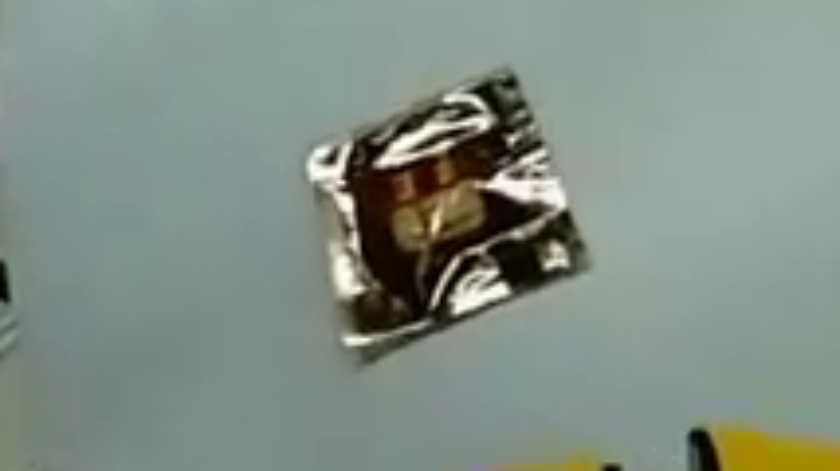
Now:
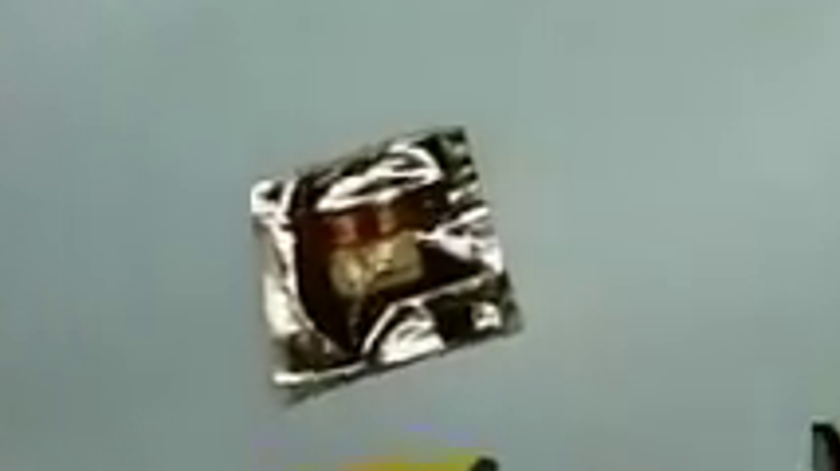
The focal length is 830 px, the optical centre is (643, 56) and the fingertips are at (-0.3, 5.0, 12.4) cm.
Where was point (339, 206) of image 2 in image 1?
[397, 162]
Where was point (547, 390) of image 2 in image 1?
[619, 328]
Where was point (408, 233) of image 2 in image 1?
[467, 183]
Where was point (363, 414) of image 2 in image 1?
[434, 370]
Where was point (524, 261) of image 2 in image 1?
[585, 198]
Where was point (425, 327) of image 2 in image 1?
[492, 275]
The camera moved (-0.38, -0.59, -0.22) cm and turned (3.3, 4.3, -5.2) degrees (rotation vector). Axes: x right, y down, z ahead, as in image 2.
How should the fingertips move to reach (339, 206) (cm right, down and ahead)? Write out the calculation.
Match in image 1: (397, 162)
Lens distortion: too large to triangulate
Depth by eye: about 21.2 cm
Right of the camera: about -8.2 cm
Down from the camera: about 4.1 cm
Offset = (right, down, depth) - fingertips = (-8.2, 4.1, 21.2) - (-0.3, 5.0, 12.4) = (-7.9, -0.9, 8.8) cm
Would closing now pinch that exact spot? no
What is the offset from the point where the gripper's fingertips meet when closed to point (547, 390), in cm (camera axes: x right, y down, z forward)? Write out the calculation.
Match in image 1: (619, 328)
Lens distortion: too large to triangulate
Depth by eye: about 18.3 cm
Right of the camera: about -2.3 cm
Down from the camera: about 7.9 cm
Offset = (right, down, depth) - fingertips = (-2.3, 7.9, 18.3) - (-0.3, 5.0, 12.4) = (-2.0, 2.9, 5.9) cm
Would closing now pinch that exact spot? no
